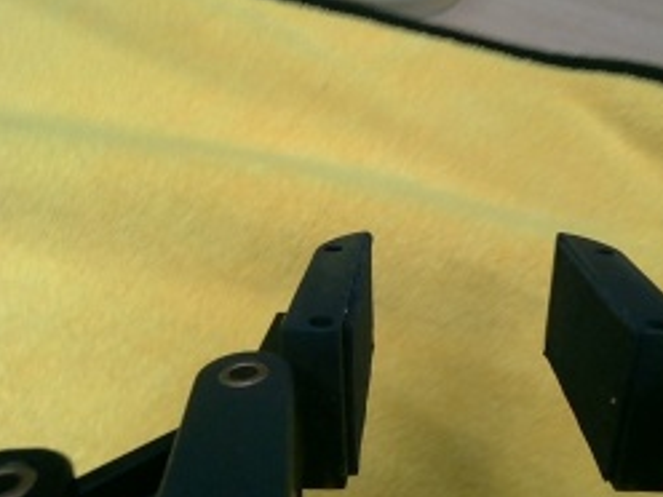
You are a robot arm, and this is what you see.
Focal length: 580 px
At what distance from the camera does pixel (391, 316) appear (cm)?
15.1 cm, roughly.
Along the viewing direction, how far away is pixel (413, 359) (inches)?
Approximately 5.7 in.
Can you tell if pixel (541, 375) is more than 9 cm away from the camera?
Yes.
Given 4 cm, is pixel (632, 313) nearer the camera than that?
No.
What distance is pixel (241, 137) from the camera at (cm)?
Looks like 19.1 cm.
